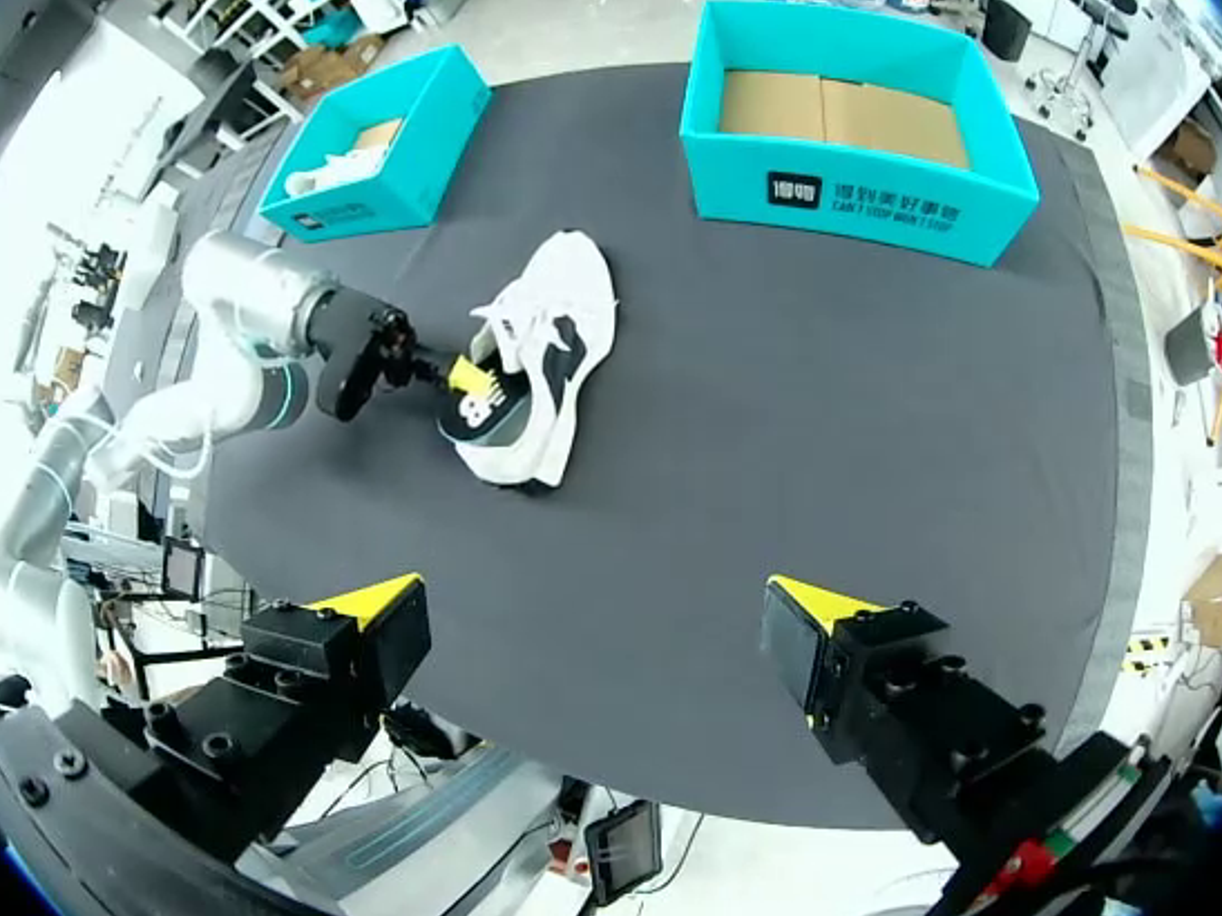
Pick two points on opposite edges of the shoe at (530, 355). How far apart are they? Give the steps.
Real span ~ 11.8 cm
Edges: (477, 336), (586, 377)
Span in the image = sqrt((586 - 477)**2 + (377 - 336)**2) = 116 px
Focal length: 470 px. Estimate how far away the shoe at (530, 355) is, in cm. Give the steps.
Depth = focal length * real span / span in the image = 470 * 11.8 / 116 = 47.8 cm
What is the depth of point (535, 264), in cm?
50.1
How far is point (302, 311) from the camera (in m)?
0.37
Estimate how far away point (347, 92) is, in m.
0.68
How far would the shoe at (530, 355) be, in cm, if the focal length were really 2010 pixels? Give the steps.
Depth = focal length * real span / span in the image = 2010 * 11.8 / 116 = 204.5 cm
